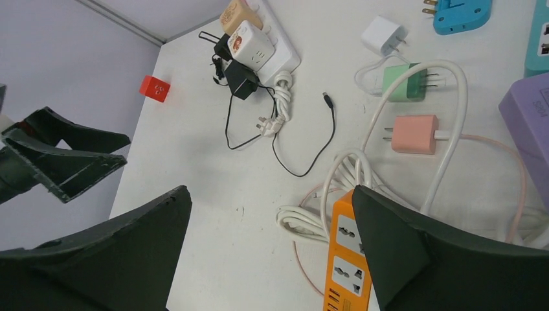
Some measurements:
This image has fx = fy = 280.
Query: Say left or right: where is the white cube adapter seen at (x=250, y=41) relative to the gripper in the picture?
Result: Left.
Query: gripper stays still: does the white power strip seen at (x=280, y=57) need to go right to line up with it? Answer yes or no.
Result: No.
Query: Is a 0.7 meters forward movement of the gripper going to overshoot the white cube adapter seen at (x=250, y=41) with the fingertips? Answer yes or no.
Result: Yes.
